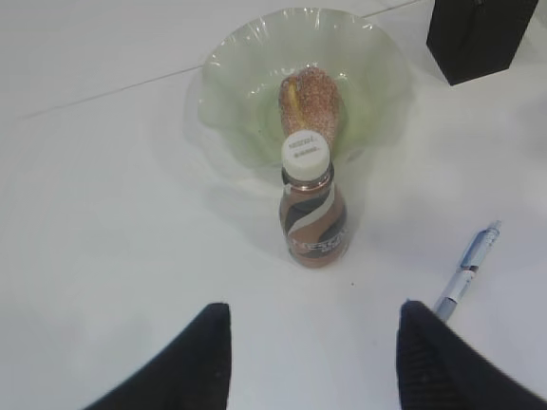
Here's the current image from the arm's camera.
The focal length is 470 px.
Operator: Measuring x from the photo's centre, increasing to the left, is the pen holder @ (476,35)'s horizontal error negative or positive?
Robot: Negative.
Operator: Because of the pen holder @ (476,35), which side of the frame is the risky lane, right or left?
Robot: Right.
